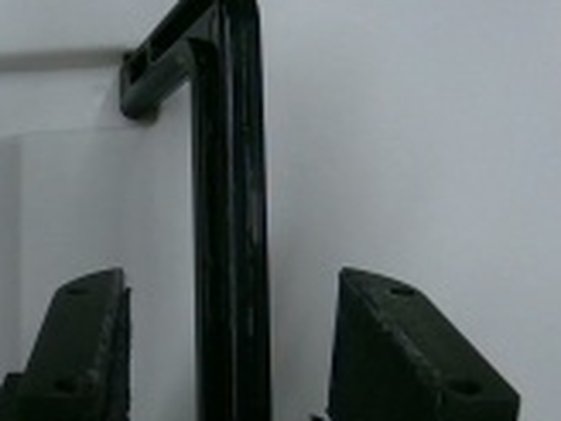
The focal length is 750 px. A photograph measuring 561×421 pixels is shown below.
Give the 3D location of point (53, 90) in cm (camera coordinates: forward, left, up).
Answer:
(15.2, 4.8, 2.5)

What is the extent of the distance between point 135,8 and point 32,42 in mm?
22

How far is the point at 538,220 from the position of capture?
157mm

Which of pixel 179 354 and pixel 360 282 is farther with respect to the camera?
pixel 179 354

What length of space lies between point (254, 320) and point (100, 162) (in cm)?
6.5

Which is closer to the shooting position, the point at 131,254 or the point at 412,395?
the point at 412,395

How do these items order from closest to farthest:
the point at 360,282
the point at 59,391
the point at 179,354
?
1. the point at 59,391
2. the point at 360,282
3. the point at 179,354

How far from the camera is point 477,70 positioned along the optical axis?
16.1 cm

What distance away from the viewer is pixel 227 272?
0.300ft

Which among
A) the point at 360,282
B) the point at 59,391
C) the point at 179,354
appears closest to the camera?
the point at 59,391

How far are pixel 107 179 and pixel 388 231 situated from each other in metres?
0.058

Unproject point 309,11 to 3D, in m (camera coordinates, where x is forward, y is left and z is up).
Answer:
(0.160, -0.005, 0.040)

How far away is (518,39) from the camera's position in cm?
16.3

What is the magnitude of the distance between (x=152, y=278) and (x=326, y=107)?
5.0 centimetres

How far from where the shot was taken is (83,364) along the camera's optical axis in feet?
0.256

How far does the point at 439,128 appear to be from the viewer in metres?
0.159

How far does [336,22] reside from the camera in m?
0.160

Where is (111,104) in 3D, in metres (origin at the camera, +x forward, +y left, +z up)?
(0.152, 0.035, 0.022)

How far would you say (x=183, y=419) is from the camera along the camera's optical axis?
140 millimetres

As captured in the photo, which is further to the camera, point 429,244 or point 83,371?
point 429,244

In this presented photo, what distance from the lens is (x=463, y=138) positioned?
15.9cm

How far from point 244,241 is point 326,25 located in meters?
0.083

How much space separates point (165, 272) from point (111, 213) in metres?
0.016
